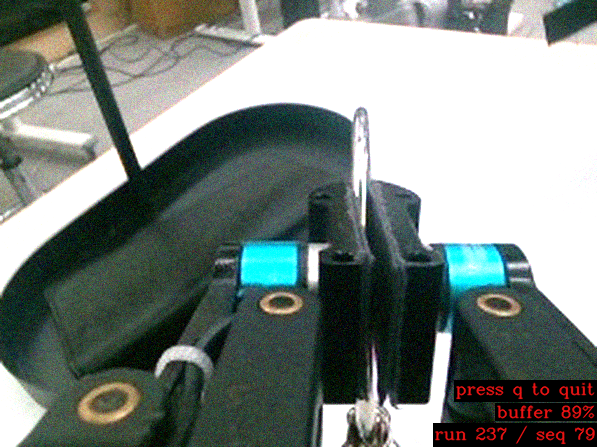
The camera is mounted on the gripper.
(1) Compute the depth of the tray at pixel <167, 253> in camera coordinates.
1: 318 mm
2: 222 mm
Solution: 1
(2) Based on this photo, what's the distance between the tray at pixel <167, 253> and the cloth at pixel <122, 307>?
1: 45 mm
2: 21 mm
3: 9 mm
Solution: 1
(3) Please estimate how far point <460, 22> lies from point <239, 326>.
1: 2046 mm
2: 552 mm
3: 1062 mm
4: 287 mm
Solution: 1
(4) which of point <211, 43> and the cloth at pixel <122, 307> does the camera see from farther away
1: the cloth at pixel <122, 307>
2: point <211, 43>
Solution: 2
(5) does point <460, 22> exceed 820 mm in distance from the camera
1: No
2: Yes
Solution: 2
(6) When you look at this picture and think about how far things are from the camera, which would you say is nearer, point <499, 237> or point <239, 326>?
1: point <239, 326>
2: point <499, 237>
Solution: 1
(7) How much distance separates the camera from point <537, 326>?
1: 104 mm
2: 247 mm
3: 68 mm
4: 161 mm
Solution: 3
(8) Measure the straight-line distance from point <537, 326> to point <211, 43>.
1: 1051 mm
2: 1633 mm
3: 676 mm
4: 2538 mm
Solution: 4
